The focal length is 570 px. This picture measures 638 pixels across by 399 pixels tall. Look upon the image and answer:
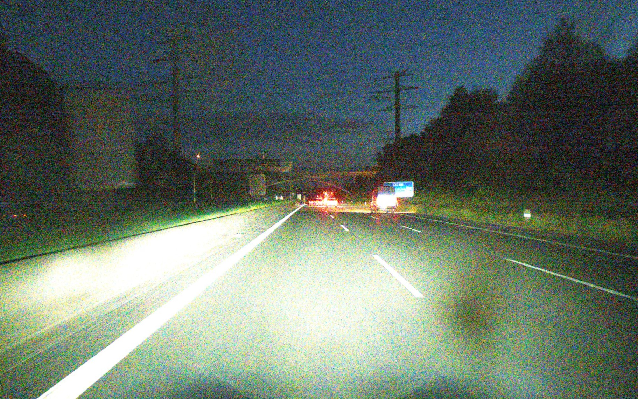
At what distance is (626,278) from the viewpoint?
11.2 meters

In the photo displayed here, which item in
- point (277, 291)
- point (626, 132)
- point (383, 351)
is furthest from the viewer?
point (626, 132)

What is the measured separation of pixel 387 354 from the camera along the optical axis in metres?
5.59

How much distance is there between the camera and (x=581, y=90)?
41.0 meters

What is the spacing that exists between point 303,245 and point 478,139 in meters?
58.0

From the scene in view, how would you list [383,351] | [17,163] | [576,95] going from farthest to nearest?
[17,163], [576,95], [383,351]

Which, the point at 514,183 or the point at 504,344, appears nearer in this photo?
the point at 504,344

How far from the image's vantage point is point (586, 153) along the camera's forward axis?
3892cm

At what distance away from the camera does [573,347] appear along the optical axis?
592 cm

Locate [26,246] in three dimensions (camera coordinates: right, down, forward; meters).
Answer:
(-3.42, 0.52, 6.65)

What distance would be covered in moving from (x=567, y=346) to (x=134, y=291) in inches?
252

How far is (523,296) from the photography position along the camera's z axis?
9.12 meters

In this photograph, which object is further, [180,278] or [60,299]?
[180,278]

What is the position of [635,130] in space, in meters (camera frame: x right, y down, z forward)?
(16.70, -3.44, 29.61)

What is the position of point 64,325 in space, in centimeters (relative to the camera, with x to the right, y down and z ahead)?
(-300, 141, 671)

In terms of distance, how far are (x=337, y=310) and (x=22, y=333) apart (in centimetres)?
380

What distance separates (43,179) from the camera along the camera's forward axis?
5387cm

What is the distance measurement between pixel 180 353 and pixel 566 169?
35962mm

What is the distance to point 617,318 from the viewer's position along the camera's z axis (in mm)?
7455

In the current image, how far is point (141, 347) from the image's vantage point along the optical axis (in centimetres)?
577

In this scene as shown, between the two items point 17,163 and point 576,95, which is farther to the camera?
point 17,163

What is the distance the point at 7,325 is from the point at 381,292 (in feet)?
17.9

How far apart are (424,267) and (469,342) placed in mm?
6696
